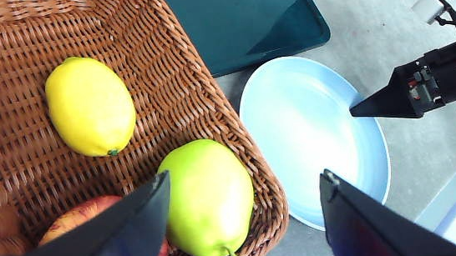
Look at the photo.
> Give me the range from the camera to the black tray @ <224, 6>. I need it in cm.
I'd estimate 44.7 cm.
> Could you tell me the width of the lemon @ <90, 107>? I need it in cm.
Around 7.3 cm, I'd say.
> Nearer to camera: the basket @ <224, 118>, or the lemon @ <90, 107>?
The lemon sits closer.
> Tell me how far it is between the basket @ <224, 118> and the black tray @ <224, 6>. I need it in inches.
Looks like 7.3 in.
